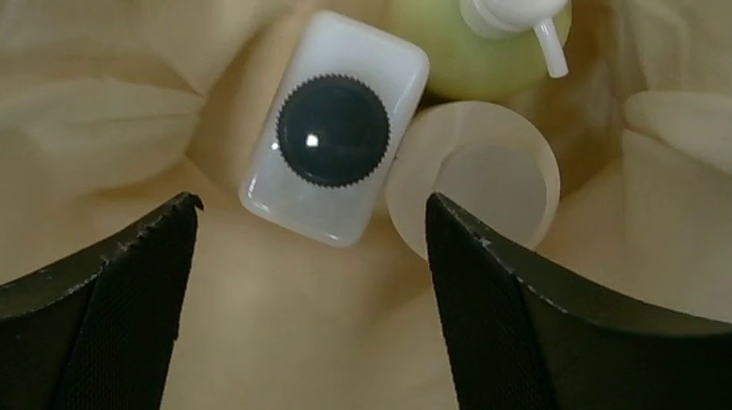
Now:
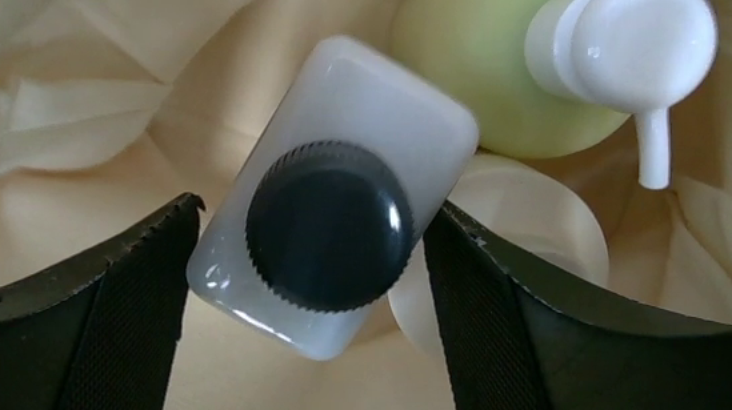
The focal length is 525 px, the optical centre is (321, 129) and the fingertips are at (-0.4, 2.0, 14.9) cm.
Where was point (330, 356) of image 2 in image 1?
[349, 241]
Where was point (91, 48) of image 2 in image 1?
[140, 60]
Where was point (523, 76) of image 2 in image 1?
[464, 30]
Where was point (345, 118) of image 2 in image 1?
[333, 60]
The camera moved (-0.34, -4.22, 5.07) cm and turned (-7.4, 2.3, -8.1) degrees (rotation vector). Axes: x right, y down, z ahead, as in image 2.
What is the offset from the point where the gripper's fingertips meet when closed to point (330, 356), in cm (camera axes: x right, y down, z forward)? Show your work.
Match in image 1: (349, 241)
Lens distortion: small
Without the rotation = (349, 241) rotated by (7.4, -2.3, 8.1) degrees = (317, 173)
Shift in y = 173 - 356 = -183 px
Pixels from centre = 173 - 129 = 44 px
Depth = (focal length * move down - pixels from centre * move ahead) / shift = (525 * (-4.22) - 44 * 5.07) / (-183) = (-2215.5 - 223.08) / (-183) = -2438.58 / (-183) = 13.3 cm
Right of the camera = (x - centre x) * depth / focal length = (330 - 321) * 13.3 / 525 = 0.2 cm
Down from the camera = (y - centre y) * depth / focal length = (356 - 129) * 13.3 / 525 = 5.8 cm
Offset = (right, down, depth) - fingertips = (0.2, 5.8, 13.3) - (-0.4, 2.0, 14.9) = (0.6, 3.8, -1.6) cm
Between the fingers? maybe
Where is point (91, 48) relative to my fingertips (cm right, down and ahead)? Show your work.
Match in image 1: (140, 60)
Lens distortion: small
Without the rotation = (140, 60) rotated by (7.4, -2.3, 8.1) degrees = (127, -40)
Shift in y = -40 - 48 = -88 px
Pixels from centre = -40 - 129 = -169 px
Depth = (focal length * move down - pixels from centre * move ahead) / shift = (525 * (-4.22) - (-169) * 5.07) / (-88) = (-2215.5 - (-856.83)) / (-88) = -1358.67 / (-88) = 15.4 cm
Right of the camera = (x - centre x) * depth / focal length = (91 - 321) * 15.4 / 525 = -6.7 cm
Down from the camera = (y - centre y) * depth / focal length = (48 - 129) * 15.4 / 525 = -2.4 cm
Offset = (right, down, depth) - fingertips = (-6.7, -2.4, 15.4) - (-0.4, 2.0, 14.9) = (-6.3, -4.4, 0.5) cm
Between the fingers? no
